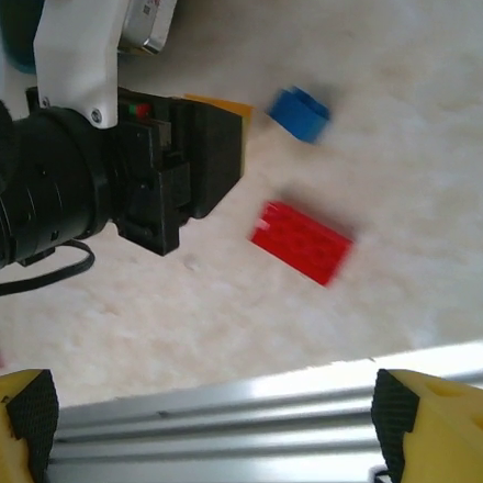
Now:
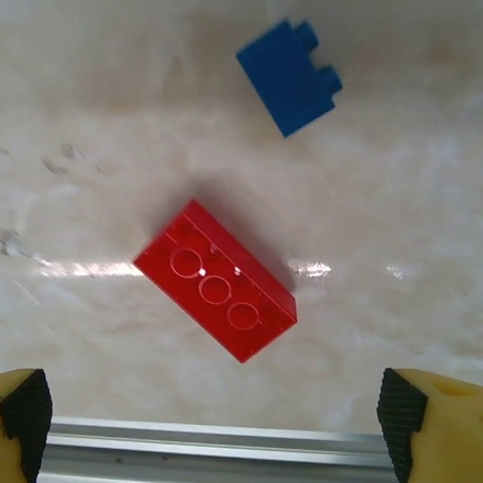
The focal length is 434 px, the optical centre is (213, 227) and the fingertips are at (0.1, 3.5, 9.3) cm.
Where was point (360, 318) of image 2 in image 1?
[409, 247]
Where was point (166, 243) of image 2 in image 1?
[264, 224]
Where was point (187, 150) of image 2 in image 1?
[268, 176]
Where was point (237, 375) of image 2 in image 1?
[341, 316]
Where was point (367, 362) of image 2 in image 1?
[429, 280]
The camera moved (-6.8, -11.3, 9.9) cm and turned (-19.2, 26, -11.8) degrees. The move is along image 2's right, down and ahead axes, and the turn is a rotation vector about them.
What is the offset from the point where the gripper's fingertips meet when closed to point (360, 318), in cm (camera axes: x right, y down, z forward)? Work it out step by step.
Match in image 1: (409, 247)
Lens distortion: small
Corrected for the turn = (409, 247) rotated by (19.2, -26, 11.8) degrees = (209, 120)
Parallax in y = 120 - 318 = -198 px
Pixels from centre = 120 - 227 = -107 px
Depth = (focal length * move down - pixels from centre * move ahead) / parallax = (434 * (-11.3) - (-107) * 9.9) / (-198) = (-4904.2 - (-1059.3)) / (-198) = -3844.9 / (-198) = 19.4 cm
Right of the camera = (x - centre x) * depth / focal length = (360 - 213) * 19.4 / 434 = 6.6 cm
Down from the camera = (y - centre y) * depth / focal length = (318 - 227) * 19.4 / 434 = 4.1 cm
From the fingertips = (right, down, depth) - fingertips = (6.6, 4.1, 19.4) - (0.1, 3.5, 9.3) = (6.5, 0.6, 10.1) cm
Between the fingers? no
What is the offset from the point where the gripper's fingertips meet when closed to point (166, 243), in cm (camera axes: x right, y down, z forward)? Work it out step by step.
Match in image 1: (264, 224)
Lens distortion: small
Corrected for the turn = (264, 224) rotated by (19.2, -26, 11.8) degrees = (74, 56)
Parallax in y = 56 - 243 = -187 px
Pixels from centre = 56 - 227 = -171 px
Depth = (focal length * move down - pixels from centre * move ahead) / parallax = (434 * (-11.3) - (-171) * 9.9) / (-187) = (-4904.2 - (-1692.9)) / (-187) = -3211.3 / (-187) = 17.2 cm
Right of the camera = (x - centre x) * depth / focal length = (166 - 213) * 17.2 / 434 = -1.9 cm
Down from the camera = (y - centre y) * depth / focal length = (243 - 227) * 17.2 / 434 = 0.6 cm
From the fingertips = (right, down, depth) - fingertips = (-1.9, 0.6, 17.2) - (0.1, 3.5, 9.3) = (-2.0, -2.9, 7.9) cm
Between the fingers? no
